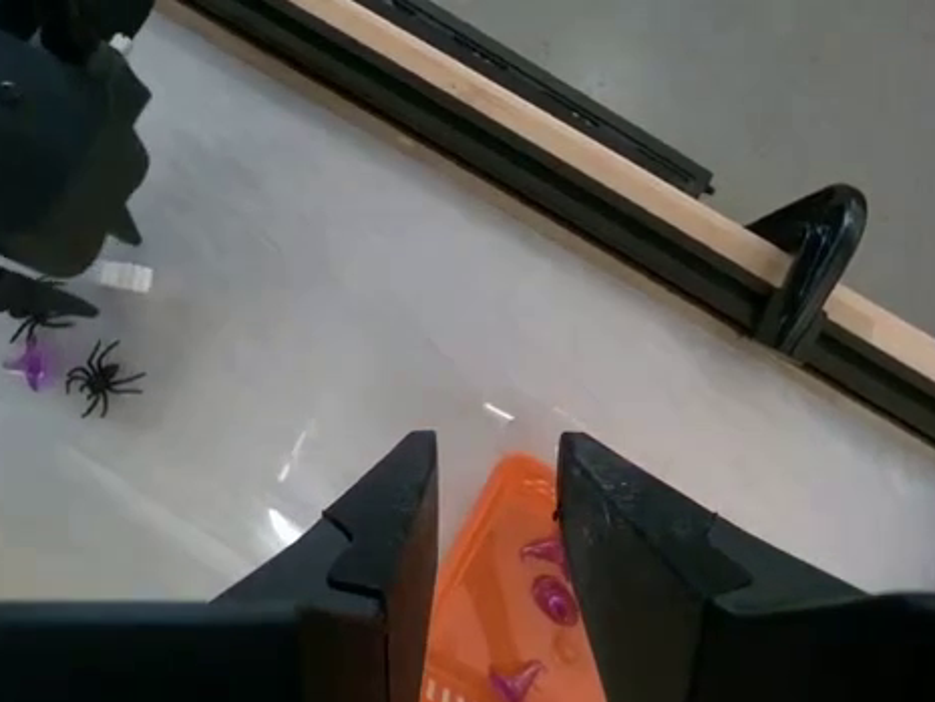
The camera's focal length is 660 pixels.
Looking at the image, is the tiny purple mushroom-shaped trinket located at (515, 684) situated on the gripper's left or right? Right.
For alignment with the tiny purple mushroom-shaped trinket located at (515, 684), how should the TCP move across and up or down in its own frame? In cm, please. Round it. Right by 2 centimeters, down by 17 centimeters.
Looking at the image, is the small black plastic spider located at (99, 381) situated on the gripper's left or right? Left.
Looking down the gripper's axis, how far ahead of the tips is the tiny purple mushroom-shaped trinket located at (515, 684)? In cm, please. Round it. About 11 centimeters.
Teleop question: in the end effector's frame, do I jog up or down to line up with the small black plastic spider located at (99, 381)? Down.
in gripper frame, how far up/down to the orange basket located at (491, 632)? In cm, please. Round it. Down by 15 centimeters.
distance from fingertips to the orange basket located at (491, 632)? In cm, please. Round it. About 20 centimeters.
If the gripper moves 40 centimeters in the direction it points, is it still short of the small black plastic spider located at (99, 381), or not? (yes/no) No.
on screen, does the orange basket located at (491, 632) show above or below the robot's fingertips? Below.
